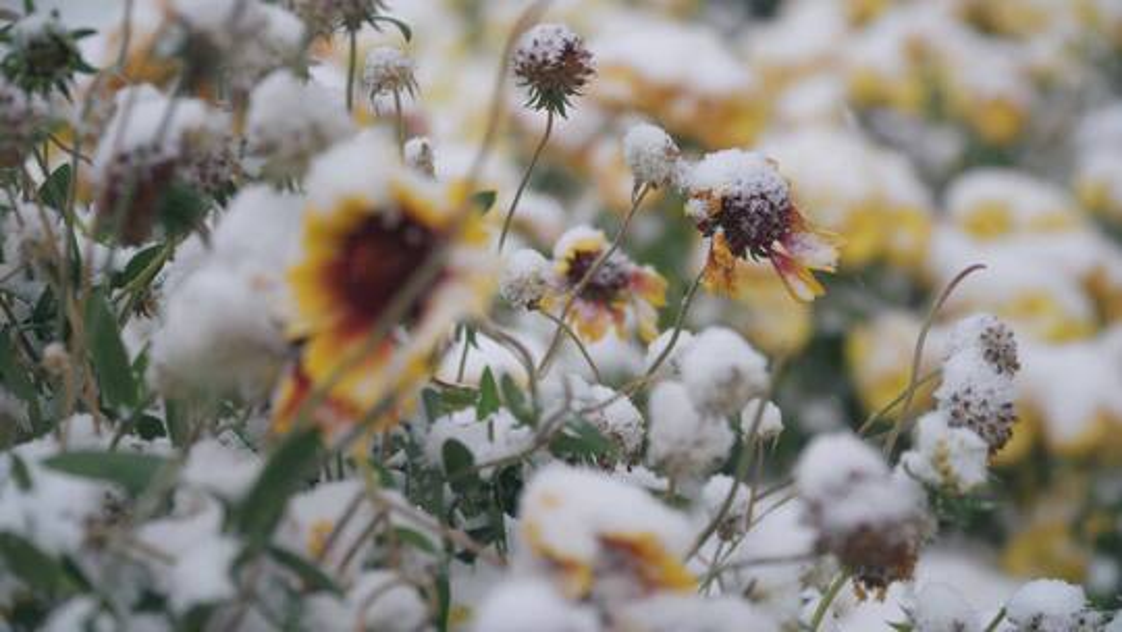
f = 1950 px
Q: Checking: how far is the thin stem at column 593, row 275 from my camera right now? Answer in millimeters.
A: 628 millimeters
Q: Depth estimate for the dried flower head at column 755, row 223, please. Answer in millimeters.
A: 591 millimeters
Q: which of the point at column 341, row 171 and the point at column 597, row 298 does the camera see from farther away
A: the point at column 597, row 298
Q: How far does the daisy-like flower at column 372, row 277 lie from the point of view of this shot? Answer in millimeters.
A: 444 millimeters
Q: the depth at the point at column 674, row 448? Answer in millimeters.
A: 488 millimeters
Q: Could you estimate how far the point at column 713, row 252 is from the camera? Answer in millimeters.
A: 609 millimeters
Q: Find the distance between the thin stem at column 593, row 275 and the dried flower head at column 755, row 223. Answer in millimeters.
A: 63 millimeters
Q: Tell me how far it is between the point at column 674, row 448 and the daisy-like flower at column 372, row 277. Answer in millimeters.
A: 93 millimeters
